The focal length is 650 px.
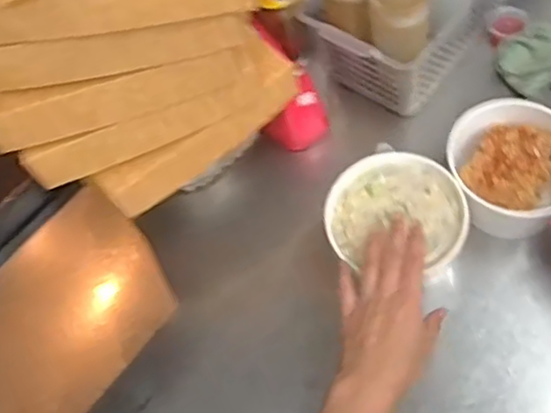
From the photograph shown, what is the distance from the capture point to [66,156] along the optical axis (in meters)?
0.58

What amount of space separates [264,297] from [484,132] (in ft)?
0.94

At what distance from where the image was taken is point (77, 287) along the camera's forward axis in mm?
744

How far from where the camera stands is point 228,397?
64.2 cm

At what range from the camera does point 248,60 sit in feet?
1.94

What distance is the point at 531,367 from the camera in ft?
1.97

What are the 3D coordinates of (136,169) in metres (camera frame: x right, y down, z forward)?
(-0.117, -0.035, 0.602)

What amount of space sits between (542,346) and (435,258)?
14.3cm

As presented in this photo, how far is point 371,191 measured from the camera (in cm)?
62.8

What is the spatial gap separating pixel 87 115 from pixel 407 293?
0.995ft

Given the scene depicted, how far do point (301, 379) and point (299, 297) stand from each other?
7.7 cm

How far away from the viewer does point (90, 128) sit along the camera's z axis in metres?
0.57

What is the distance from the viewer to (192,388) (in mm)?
651

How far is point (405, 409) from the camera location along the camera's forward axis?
0.61m

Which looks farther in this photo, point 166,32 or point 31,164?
point 31,164

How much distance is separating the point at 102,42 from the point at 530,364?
47.4 centimetres

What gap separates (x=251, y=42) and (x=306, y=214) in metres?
0.27

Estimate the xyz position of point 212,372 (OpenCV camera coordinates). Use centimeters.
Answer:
(-5.3, 15.7, 65.3)

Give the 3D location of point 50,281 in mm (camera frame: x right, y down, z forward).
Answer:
(-231, 77, 752)
